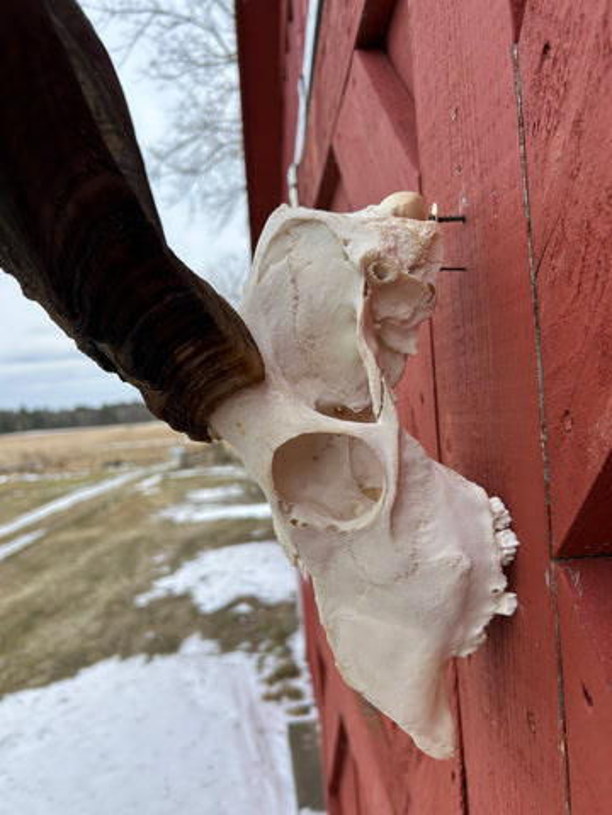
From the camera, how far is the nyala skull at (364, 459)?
387 millimeters
